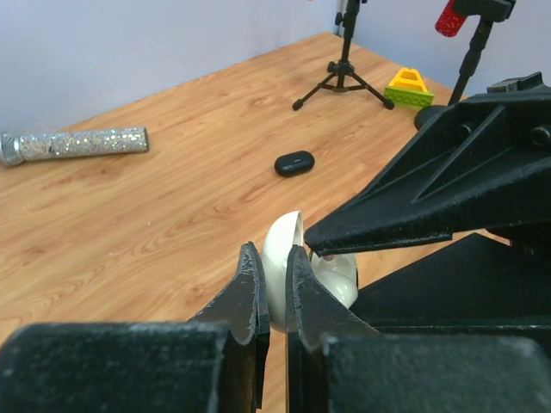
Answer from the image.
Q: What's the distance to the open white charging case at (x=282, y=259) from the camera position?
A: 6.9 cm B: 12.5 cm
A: B: 12.5 cm
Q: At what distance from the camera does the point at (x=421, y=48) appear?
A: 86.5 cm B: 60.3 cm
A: A: 86.5 cm
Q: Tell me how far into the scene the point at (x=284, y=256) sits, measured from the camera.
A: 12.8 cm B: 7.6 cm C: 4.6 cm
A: A: 12.8 cm
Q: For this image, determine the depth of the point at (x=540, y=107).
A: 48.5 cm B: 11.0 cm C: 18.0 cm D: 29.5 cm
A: B: 11.0 cm
